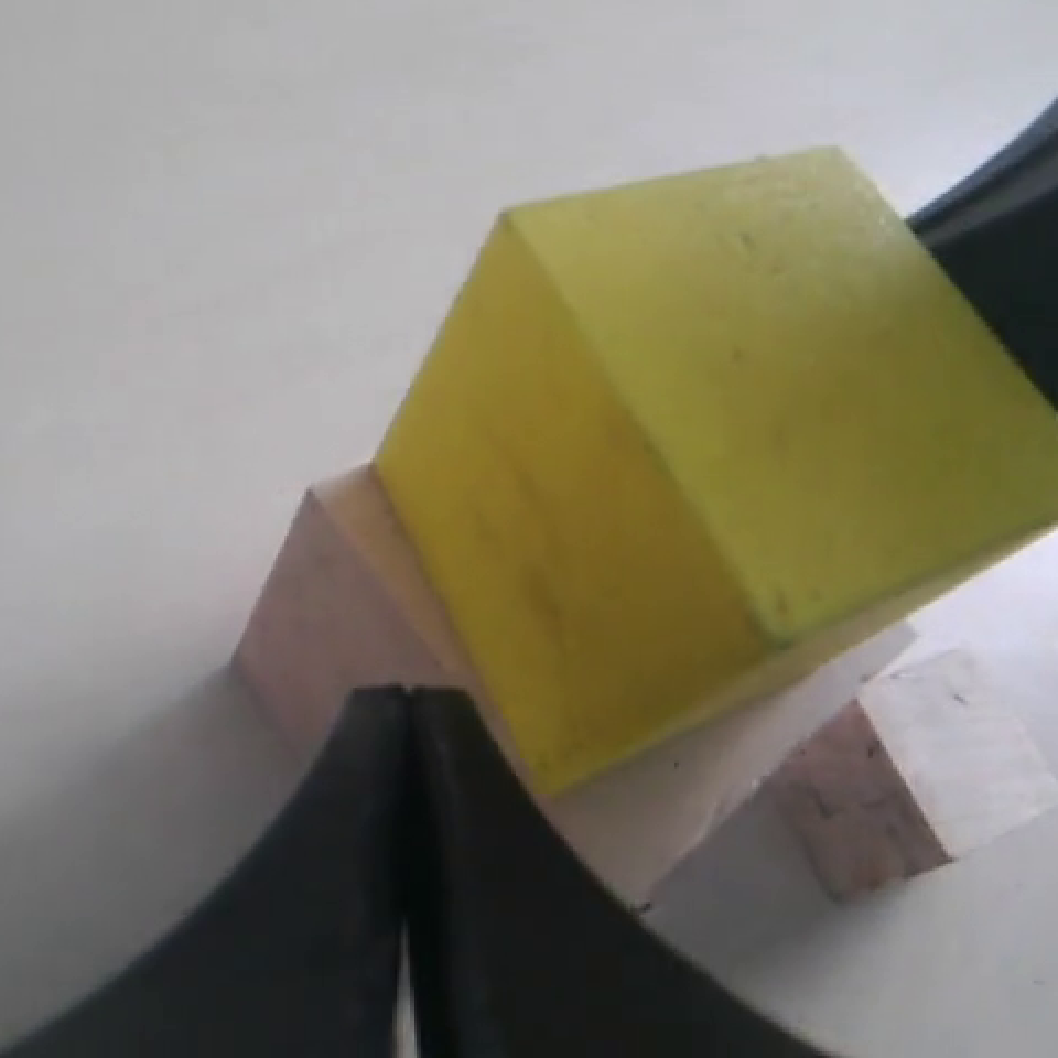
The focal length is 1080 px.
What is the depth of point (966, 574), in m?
0.129
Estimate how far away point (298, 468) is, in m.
0.268
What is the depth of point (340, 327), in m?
0.295
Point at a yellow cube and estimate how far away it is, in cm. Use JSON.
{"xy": [710, 428], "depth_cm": 12.2}
